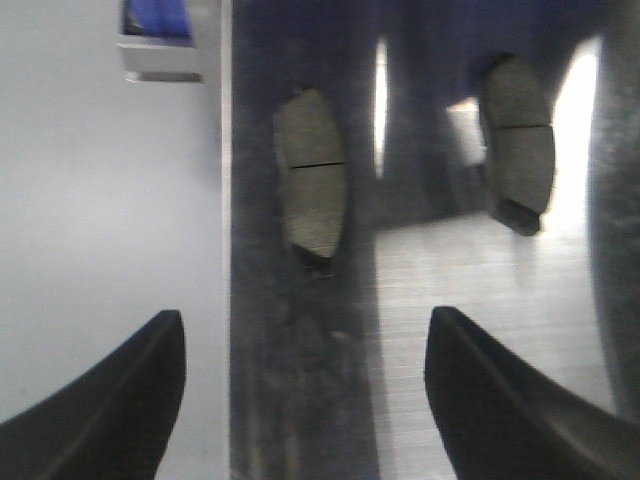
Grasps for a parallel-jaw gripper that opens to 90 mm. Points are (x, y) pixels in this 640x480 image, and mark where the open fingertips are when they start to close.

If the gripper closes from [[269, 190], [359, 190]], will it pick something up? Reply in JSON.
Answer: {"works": true}

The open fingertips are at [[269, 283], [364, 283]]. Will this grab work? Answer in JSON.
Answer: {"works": false, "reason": "misses"}

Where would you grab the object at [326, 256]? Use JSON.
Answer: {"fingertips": [[262, 176], [362, 172]]}

